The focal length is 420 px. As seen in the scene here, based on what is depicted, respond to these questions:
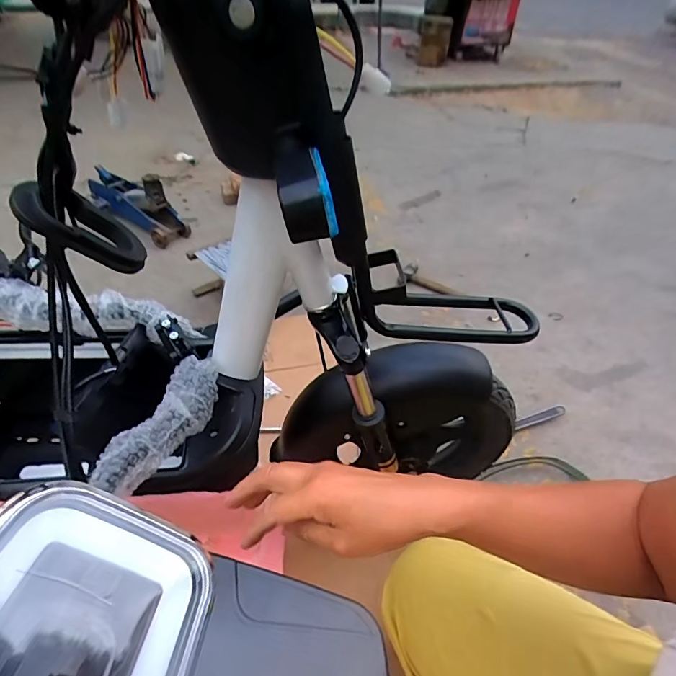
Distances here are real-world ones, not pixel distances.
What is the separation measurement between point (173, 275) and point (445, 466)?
3.035 ft

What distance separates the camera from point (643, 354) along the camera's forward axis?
116.0 cm

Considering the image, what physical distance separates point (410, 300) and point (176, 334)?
28.0cm

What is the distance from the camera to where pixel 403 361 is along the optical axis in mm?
569

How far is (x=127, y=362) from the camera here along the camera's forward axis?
1.584ft

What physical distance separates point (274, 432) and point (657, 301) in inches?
50.02

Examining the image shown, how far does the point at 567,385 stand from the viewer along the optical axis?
1076 mm

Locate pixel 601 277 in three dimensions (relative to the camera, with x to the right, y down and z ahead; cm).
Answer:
(88.9, -20.3, 143.2)

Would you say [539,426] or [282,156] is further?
[539,426]

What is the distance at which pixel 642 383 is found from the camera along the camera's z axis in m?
1.09

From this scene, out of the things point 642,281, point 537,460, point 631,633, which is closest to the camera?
point 631,633

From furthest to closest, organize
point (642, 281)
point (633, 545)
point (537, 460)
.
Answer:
point (642, 281), point (537, 460), point (633, 545)

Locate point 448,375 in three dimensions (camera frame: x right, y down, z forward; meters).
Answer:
(0.149, 0.051, 0.574)

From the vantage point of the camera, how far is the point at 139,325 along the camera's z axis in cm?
53.3

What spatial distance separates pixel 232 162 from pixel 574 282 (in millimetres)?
1358

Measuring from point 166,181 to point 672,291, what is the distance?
1.93 metres

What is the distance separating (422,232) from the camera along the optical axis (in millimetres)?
1504

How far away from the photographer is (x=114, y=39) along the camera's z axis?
0.957 ft

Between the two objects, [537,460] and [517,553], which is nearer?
[517,553]

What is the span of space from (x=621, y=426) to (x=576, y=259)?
78.4 centimetres

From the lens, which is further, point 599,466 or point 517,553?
point 599,466

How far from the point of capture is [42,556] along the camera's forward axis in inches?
7.33

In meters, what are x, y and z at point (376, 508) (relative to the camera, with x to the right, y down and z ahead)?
(0.029, 0.126, 0.315)
